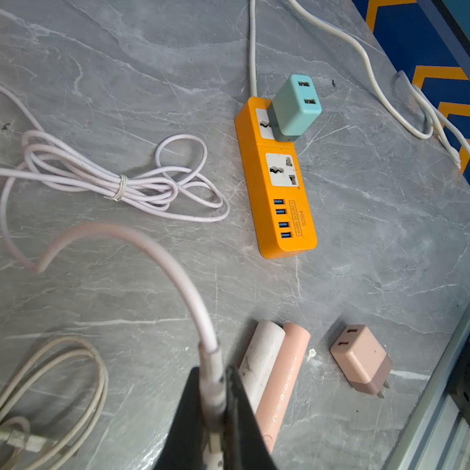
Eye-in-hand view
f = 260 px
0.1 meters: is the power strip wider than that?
nope
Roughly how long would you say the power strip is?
about 0.159 meters
